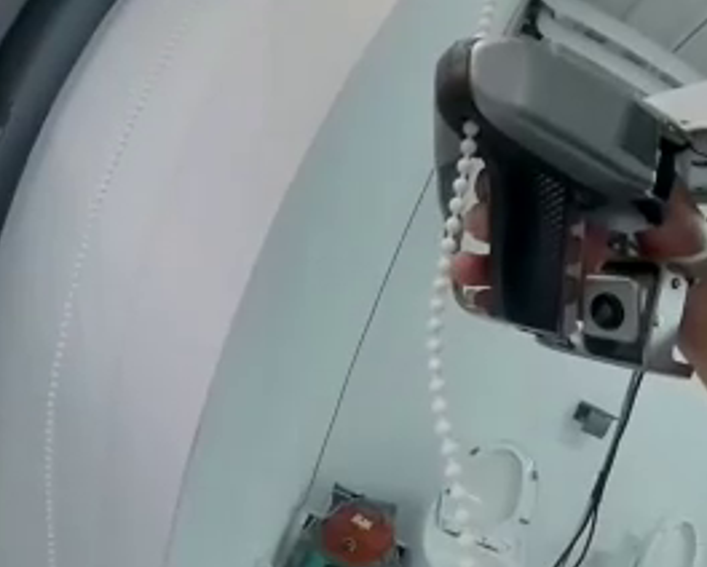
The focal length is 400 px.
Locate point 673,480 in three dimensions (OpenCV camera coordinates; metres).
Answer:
(1.652, 0.975, 1.500)

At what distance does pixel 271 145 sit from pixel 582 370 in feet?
5.95

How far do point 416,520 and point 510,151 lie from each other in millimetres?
1797

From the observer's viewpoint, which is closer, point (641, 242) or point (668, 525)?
point (641, 242)

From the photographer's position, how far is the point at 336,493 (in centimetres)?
149.9

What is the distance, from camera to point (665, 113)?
0.509ft

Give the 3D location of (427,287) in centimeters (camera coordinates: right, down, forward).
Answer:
(31.2, 1.2, 175.1)

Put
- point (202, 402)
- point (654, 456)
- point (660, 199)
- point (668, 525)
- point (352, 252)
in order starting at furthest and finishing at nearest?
point (654, 456) → point (668, 525) → point (352, 252) → point (202, 402) → point (660, 199)

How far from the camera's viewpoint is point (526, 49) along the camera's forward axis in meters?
0.10

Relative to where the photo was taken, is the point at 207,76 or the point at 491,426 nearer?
the point at 207,76

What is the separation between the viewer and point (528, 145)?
0.11 meters

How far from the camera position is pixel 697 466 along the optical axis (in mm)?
1493

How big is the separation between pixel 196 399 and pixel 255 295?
8.0cm

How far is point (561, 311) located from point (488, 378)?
162.6 centimetres

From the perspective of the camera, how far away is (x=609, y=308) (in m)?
0.15

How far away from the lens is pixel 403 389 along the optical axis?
1.69m

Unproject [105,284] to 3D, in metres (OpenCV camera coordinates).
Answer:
(-0.178, -0.006, 0.289)

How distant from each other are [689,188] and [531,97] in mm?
117

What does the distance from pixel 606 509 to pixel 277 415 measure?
1926mm

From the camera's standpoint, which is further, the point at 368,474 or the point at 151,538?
the point at 368,474

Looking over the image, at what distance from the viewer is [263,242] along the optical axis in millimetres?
269

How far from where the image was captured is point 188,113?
0.29m

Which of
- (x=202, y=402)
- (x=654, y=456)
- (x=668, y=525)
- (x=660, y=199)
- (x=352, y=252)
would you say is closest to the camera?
(x=660, y=199)
